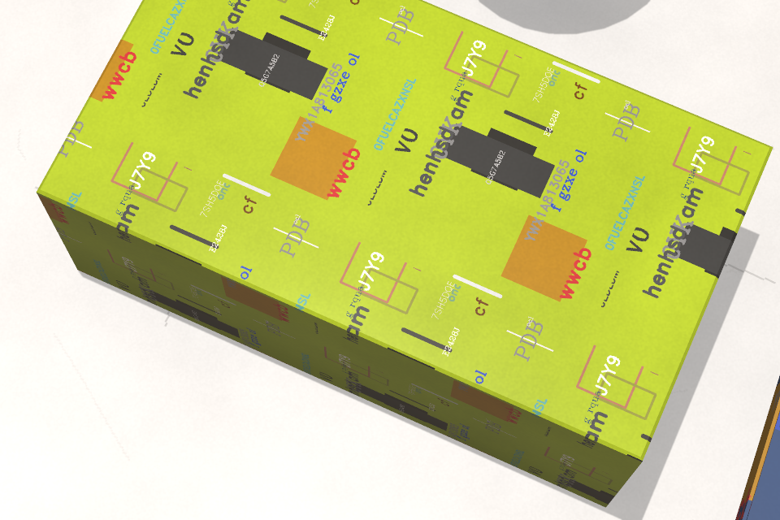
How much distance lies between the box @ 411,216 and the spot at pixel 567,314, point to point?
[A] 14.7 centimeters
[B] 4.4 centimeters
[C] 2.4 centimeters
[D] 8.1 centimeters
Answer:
[B]
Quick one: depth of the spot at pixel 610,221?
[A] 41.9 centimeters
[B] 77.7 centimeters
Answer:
[A]
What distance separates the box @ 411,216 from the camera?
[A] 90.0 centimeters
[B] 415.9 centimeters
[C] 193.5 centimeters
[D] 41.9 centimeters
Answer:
[D]
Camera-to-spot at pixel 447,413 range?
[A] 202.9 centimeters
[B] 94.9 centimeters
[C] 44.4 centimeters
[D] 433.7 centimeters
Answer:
[C]
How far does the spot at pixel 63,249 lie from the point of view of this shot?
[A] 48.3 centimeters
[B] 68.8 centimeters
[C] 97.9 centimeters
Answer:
[A]
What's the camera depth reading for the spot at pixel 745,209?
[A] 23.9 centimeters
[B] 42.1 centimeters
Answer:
[B]
